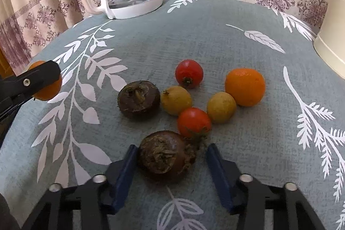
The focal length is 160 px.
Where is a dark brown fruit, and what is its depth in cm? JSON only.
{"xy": [166, 158], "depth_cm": 10.2}
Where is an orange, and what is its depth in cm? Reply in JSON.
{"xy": [48, 91], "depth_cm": 10.4}
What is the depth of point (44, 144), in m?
0.14
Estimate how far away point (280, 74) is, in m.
0.16
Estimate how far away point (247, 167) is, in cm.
11.0
